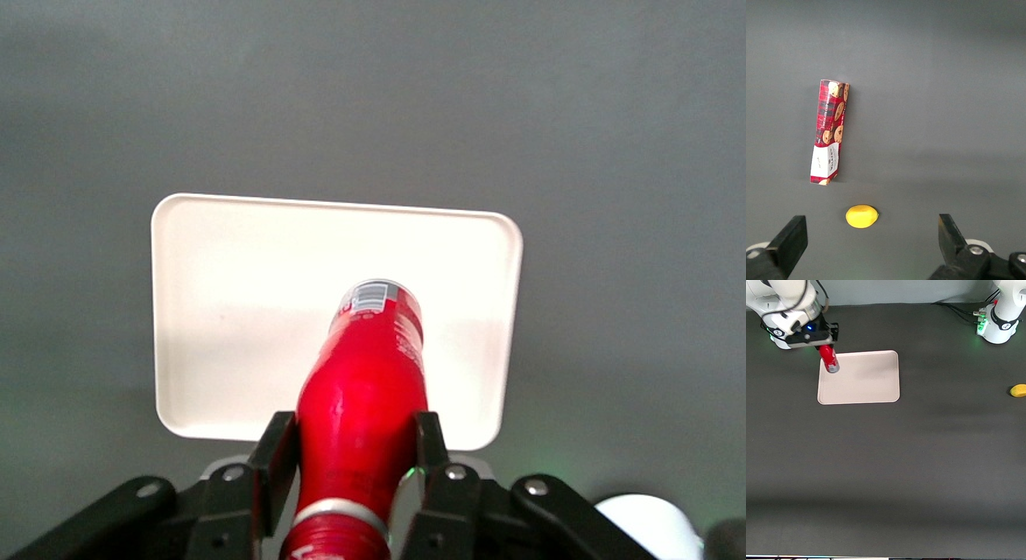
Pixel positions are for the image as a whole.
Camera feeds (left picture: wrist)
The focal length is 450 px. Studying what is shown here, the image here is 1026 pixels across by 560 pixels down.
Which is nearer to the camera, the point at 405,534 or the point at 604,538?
the point at 604,538

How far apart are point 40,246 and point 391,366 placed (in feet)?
1.583

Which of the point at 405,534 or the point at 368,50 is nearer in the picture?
the point at 405,534

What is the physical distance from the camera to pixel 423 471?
0.112 meters

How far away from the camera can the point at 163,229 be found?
46.4cm

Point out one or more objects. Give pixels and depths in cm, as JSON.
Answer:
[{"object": "red bottle", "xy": [367, 373], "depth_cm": 14.7}]

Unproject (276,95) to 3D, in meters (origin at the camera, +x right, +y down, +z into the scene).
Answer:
(-0.099, -0.182, 0.438)

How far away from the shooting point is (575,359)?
492 millimetres

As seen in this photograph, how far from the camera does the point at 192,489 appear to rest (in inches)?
4.10

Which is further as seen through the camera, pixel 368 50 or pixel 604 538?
pixel 368 50

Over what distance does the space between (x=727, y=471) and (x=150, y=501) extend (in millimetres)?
643

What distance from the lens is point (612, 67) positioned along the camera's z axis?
0.430m

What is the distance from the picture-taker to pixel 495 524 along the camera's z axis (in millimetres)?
95

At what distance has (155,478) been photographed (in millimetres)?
108

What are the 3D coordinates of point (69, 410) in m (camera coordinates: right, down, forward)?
(-0.349, 0.146, 0.503)

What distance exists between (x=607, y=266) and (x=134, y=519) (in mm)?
482

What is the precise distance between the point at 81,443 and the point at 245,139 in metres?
0.395

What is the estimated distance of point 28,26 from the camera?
426 millimetres
